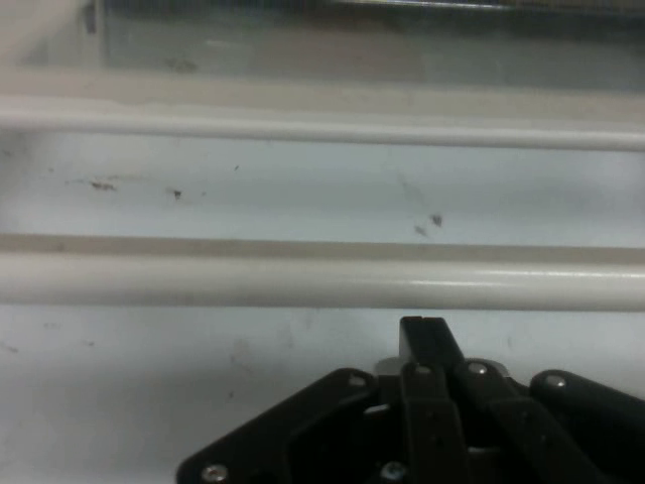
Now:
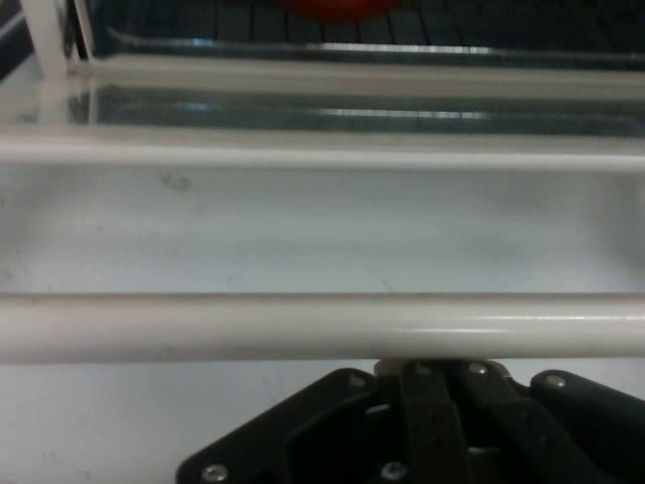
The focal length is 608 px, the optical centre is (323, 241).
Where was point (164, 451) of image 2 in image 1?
[170, 325]
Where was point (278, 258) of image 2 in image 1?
[288, 144]
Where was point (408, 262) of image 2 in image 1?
[424, 151]
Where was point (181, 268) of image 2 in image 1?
[187, 151]
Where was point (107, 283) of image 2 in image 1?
[110, 163]
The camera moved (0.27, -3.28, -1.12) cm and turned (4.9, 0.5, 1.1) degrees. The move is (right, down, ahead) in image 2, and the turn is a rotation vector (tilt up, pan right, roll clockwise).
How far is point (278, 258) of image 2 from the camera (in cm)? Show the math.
In image 1: (288, 144)
Lens distortion: small
Corrected for the turn = (288, 144) rotated by (-4.9, -0.5, -1.1) degrees = (282, 197)
Shift in y = 197 − 258 = -61 px
Pixels from centre = 197 − 241 = -44 px
Depth = (focal length × move down − pixels from centre × move ahead) ÷ shift = (608 × (-3.28) − (-44) × (-1.12)) ÷ (-61) = (-1994.24 − 49.28) ÷ (-61) = -2043.52 ÷ (-61) = 33.5 cm
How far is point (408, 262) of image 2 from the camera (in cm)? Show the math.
In image 1: (424, 151)
Lens distortion: small
Corrected for the turn = (424, 151) rotated by (-4.9, -0.5, -1.1) degrees = (416, 202)
Shift in y = 202 − 262 = -60 px
Pixels from centre = 202 − 241 = -39 px
Depth = (focal length × move down − pixels from centre × move ahead) ÷ shift = (608 × (-3.28) − (-39) × (-1.12)) ÷ (-60) = (-1994.24 − 43.68) ÷ (-60) = -2037.92 ÷ (-60) = 34.0 cm
